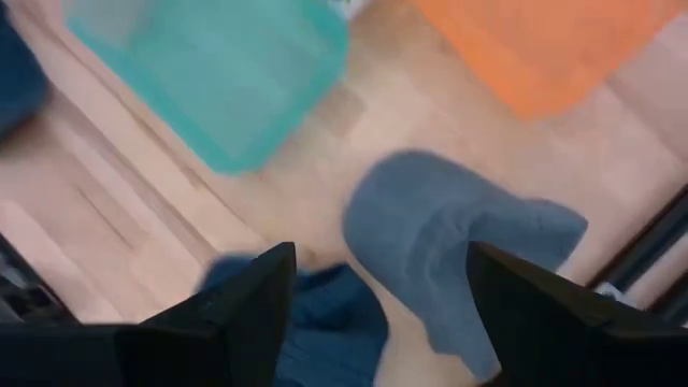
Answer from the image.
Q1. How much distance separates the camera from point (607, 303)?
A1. 2.6 inches

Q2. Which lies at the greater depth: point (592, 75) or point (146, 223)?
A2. point (146, 223)

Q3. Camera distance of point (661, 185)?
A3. 13.2 inches

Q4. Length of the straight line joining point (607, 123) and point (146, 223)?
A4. 20.3 inches

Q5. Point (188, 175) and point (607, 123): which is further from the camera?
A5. point (188, 175)

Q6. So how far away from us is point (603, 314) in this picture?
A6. 2.4 inches

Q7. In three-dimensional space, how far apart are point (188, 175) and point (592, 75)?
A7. 17.6 inches

